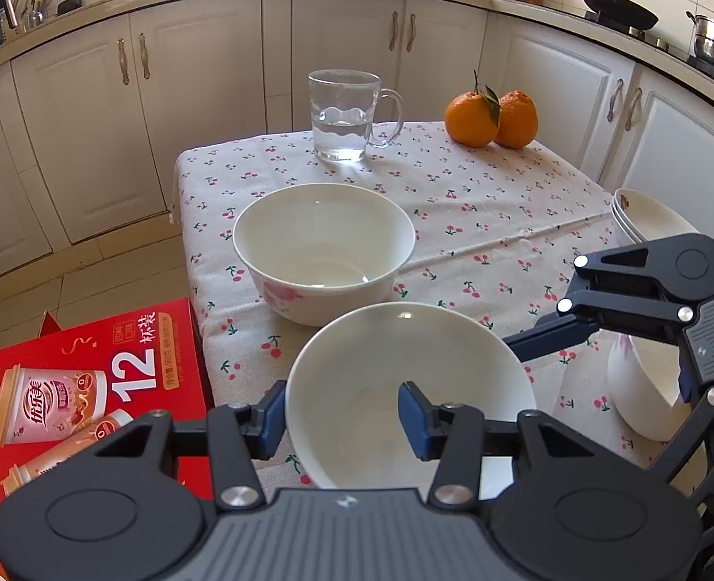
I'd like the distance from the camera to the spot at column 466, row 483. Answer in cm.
6.1 centimetres or so.
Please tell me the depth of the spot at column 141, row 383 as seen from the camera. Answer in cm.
About 21.3 centimetres from the camera.
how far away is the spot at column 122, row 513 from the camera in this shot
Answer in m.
It's about 0.043 metres away.
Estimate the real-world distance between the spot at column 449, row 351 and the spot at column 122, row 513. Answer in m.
Close to 0.161 metres.
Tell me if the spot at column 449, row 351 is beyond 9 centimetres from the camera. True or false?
true
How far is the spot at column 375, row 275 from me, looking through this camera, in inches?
Maybe 9.9 inches.
